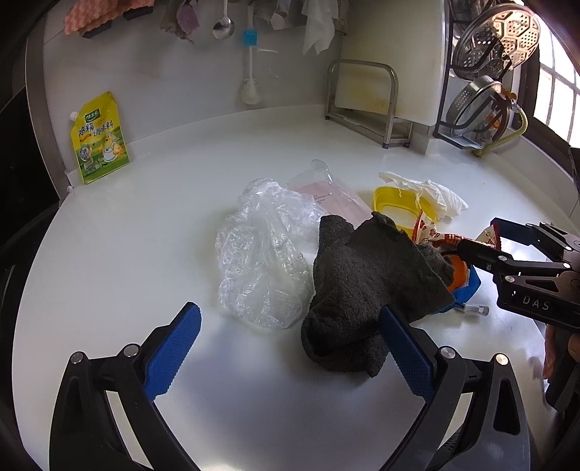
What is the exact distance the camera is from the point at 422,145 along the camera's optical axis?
0.37m

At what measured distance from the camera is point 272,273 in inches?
6.33

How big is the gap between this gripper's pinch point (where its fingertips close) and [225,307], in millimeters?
53

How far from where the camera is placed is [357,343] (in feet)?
0.36

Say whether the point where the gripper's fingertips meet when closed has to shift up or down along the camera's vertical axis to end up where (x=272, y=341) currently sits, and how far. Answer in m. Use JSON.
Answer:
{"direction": "down", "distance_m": 0.030}

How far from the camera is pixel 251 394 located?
0.11 meters

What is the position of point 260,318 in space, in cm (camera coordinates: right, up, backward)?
(-2.0, -5.2, -14.5)

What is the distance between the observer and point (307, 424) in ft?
0.31

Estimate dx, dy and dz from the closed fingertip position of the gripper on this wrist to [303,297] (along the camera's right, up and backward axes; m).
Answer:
(0.010, -0.004, -0.023)

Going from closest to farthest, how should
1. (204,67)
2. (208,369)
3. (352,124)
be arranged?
(208,369), (204,67), (352,124)

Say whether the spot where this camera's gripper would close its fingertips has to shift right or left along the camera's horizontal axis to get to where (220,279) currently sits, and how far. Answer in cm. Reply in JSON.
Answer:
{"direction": "left", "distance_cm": 5.5}

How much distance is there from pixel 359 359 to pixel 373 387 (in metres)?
0.03

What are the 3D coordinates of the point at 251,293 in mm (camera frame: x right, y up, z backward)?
(-28, -37, -155)

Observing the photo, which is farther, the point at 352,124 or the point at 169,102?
the point at 352,124

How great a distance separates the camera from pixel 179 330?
0.277 ft

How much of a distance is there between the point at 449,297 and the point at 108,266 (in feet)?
0.98

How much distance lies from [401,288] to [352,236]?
0.05 m

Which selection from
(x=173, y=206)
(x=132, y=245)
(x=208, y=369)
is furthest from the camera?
(x=173, y=206)

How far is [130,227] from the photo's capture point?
0.21m

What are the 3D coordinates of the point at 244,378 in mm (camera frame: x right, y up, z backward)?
(-28, -84, -116)

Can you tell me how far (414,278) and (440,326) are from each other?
0.177 ft

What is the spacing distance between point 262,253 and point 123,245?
16.6cm

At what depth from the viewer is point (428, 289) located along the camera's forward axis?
0.405 ft

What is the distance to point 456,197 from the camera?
197mm

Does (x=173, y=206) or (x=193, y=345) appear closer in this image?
(x=193, y=345)

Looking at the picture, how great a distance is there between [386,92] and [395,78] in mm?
38
